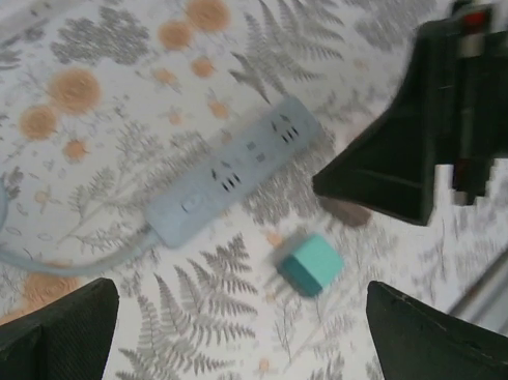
(1) Making a two-panel strip of the teal plug and the socket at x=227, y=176 arranged as they are in the photo, which panel goes on the right, the socket or the teal plug?
Solution: the teal plug
(2) Sweeping a vertical line from the image's left edge toward its right, would it reach the socket before the teal plug?
Solution: yes
